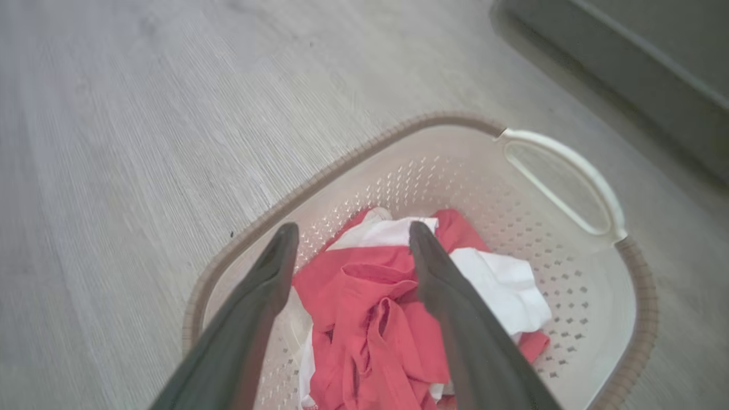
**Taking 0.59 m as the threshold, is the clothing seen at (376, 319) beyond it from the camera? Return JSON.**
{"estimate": false}

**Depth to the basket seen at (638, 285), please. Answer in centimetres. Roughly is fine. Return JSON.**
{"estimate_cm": 18}

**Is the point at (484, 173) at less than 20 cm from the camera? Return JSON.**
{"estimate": false}

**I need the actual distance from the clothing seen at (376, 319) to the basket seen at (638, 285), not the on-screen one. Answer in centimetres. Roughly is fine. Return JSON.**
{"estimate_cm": 19}

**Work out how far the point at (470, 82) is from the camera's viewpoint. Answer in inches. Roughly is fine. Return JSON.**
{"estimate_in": 19}

